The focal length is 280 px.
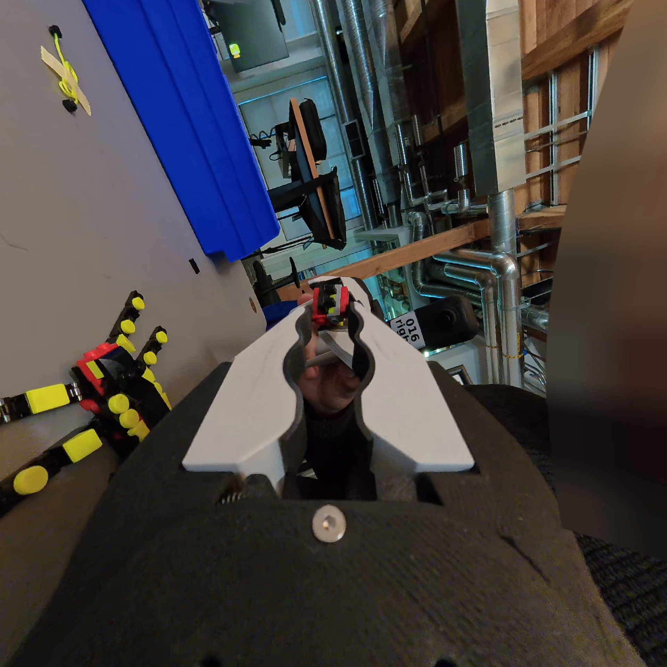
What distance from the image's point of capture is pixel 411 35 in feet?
11.797

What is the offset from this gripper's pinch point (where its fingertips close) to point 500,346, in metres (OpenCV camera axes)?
(1.727, 0.153, 2.748)

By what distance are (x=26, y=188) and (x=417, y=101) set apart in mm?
5189

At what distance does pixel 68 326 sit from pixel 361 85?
5.794 metres

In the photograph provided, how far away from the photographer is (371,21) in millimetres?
3741

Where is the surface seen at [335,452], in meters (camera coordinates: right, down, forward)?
(0.002, 0.142, 0.335)

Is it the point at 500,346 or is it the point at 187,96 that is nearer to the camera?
the point at 187,96

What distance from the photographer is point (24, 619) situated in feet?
0.265

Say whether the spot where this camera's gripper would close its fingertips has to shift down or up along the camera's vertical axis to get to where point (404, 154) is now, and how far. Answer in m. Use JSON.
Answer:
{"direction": "up", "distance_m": 2.551}

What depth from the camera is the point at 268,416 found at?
0.075 m

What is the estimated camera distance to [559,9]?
2213 millimetres

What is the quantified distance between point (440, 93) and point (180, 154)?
4.500 meters

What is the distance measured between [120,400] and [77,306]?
59 mm

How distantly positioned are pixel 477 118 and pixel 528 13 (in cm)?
103.7

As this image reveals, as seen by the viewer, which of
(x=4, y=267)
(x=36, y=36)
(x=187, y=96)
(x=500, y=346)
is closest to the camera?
(x=4, y=267)

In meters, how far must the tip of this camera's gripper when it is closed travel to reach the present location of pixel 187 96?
0.320

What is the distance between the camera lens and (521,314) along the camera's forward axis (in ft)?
8.959

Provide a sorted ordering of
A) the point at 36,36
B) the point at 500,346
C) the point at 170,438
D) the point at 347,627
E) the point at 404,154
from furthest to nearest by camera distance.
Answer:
the point at 404,154 → the point at 500,346 → the point at 36,36 → the point at 170,438 → the point at 347,627

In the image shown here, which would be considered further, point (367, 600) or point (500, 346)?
point (500, 346)

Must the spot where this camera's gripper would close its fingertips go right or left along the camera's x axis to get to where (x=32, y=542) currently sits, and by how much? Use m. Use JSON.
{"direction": "left", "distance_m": 0.096}

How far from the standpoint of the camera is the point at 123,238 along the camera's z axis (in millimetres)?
197

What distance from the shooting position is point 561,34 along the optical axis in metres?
1.971

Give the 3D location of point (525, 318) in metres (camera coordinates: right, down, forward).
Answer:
(1.849, -0.142, 2.701)

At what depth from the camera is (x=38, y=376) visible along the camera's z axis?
0.108 metres

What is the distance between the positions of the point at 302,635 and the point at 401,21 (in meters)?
5.768

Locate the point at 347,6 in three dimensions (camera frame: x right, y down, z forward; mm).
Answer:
(198, -4605, 3940)

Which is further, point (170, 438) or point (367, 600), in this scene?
point (170, 438)
